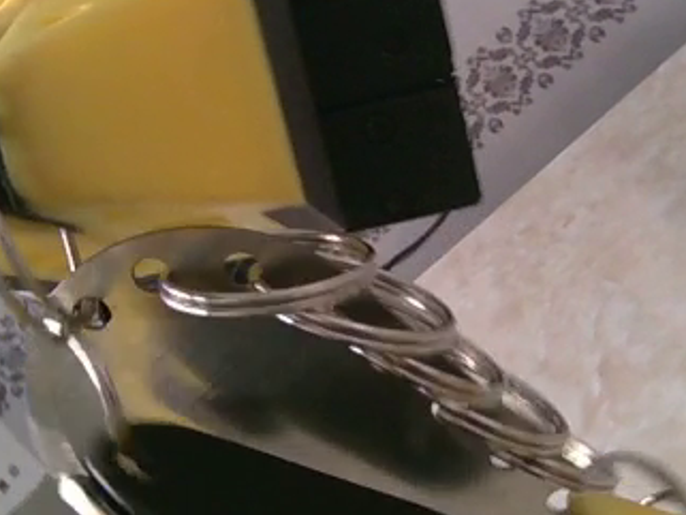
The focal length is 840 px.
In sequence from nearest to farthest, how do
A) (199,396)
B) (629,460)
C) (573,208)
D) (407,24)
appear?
1. (199,396)
2. (407,24)
3. (629,460)
4. (573,208)

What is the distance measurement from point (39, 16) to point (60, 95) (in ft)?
0.044

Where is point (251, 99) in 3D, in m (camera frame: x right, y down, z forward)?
(-0.011, -0.019, 0.100)

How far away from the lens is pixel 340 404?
3.02 inches

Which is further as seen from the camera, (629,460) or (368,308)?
(629,460)

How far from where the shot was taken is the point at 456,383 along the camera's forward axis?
0.079 metres

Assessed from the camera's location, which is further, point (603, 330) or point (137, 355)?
point (603, 330)

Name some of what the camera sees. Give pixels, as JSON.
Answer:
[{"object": "keyring", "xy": [259, 379]}]

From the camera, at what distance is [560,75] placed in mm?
741

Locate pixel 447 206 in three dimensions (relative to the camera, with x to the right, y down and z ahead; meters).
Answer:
(0.020, -0.010, 0.162)

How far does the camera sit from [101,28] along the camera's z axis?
90mm

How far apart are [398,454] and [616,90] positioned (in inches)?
28.77

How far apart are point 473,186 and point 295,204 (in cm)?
6.6

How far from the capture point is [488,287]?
647 millimetres

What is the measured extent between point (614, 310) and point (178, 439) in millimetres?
465

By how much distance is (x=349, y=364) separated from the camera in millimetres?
78

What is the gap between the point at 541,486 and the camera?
0.083 m

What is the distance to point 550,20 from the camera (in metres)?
0.721
